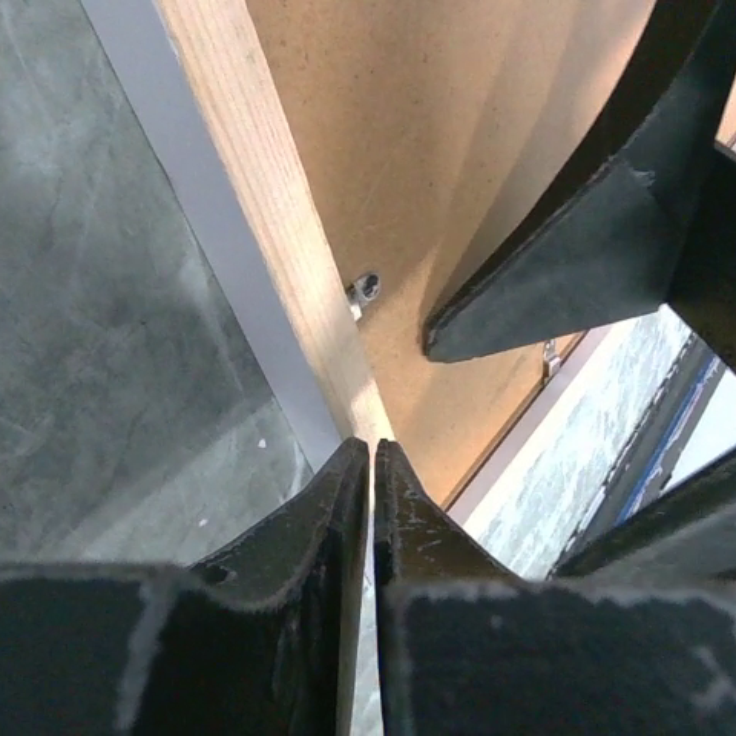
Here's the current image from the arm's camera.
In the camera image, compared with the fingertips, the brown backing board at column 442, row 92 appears higher.
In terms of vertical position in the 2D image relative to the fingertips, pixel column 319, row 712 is further down.
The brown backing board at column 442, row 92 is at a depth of 15.7 centimeters.
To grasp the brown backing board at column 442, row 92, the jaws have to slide right.
